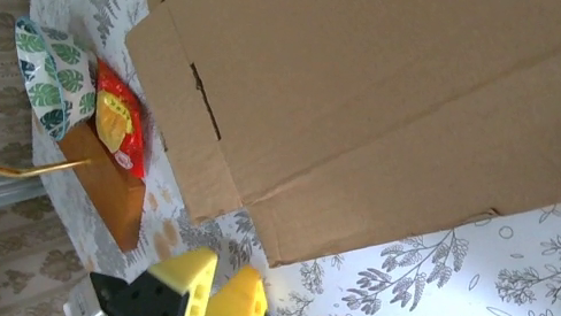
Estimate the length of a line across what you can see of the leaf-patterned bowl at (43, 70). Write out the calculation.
Real size ≈ 9.5 cm
Edge pixels: (44, 26), (72, 126)
Apparent size = √((72 - 44)² + (126 - 26)²) = 104 px
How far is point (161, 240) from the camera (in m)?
0.488
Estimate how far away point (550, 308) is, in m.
0.194
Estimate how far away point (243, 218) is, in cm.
35.4
